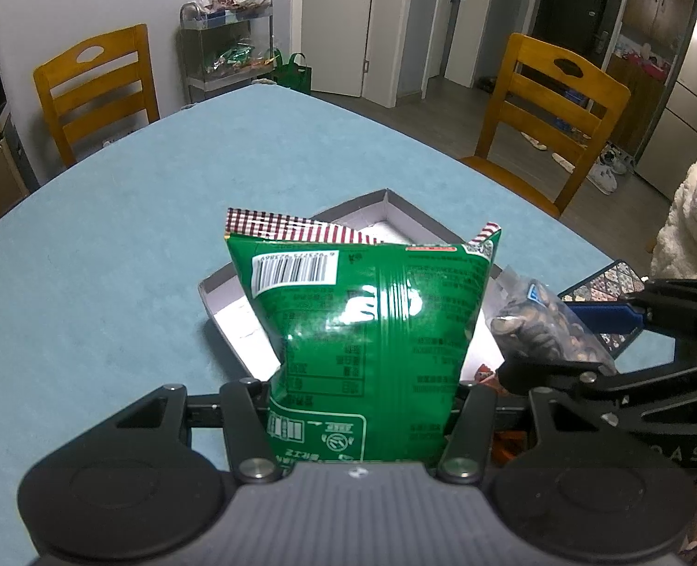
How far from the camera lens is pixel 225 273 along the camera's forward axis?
24.1cm

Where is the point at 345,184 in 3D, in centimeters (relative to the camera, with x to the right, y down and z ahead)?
(-0.3, -10.9, 37.0)

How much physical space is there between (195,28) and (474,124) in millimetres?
2193

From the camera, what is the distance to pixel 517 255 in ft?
1.038

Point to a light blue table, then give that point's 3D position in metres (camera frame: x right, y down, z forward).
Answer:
[119, 276], at (-0.218, -0.005, 0.273)

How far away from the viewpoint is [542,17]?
2443 millimetres

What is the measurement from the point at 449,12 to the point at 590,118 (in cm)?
271.8

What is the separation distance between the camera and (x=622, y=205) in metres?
1.849

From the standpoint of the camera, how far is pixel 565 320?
0.134 metres

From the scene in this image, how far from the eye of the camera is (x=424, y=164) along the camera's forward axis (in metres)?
0.408

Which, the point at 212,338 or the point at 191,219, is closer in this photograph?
the point at 212,338

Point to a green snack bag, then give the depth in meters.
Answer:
(370, 327), 0.087 meters

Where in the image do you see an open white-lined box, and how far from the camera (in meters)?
(388,207), 0.317 meters

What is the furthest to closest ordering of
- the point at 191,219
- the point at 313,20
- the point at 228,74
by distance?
the point at 313,20, the point at 228,74, the point at 191,219

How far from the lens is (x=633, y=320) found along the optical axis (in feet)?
0.427

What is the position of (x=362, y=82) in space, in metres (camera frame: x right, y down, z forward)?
(0.107, -1.620, 2.424)

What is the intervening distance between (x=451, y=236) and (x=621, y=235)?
2.117 metres

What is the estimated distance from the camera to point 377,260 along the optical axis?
0.320 ft

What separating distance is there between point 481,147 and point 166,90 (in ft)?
4.284

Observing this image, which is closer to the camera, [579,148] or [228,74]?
[579,148]
